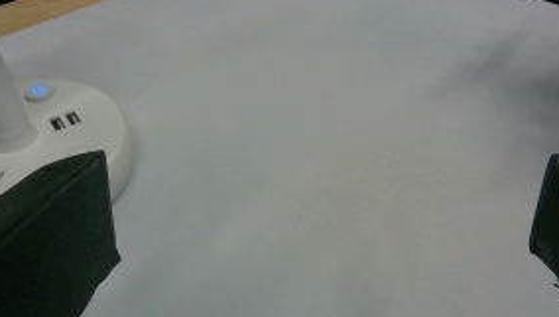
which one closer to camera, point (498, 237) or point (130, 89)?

point (498, 237)

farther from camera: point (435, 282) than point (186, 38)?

Nope.

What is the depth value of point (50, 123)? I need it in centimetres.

23.9

